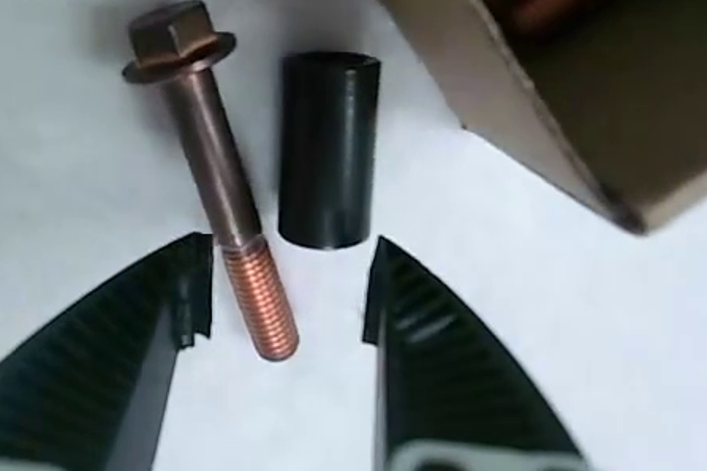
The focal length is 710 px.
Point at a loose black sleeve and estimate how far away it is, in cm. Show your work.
Position in the image: (332, 149)
Edges: (281, 149), (374, 151)
Span in pixels = sqrt((374 - 281)**2 + (151 - 149)**2) = 93 px
Physical span ~ 1.7 cm
Distance = focal length * physical span / span in pixels = 710 * 1.7 / 93 = 13.0 cm
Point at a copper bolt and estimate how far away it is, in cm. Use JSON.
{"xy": [209, 166], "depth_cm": 12.8}
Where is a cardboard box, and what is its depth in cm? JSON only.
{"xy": [459, 56], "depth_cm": 10.5}
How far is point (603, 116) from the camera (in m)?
0.10
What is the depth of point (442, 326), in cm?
10.5
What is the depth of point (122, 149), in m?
0.14
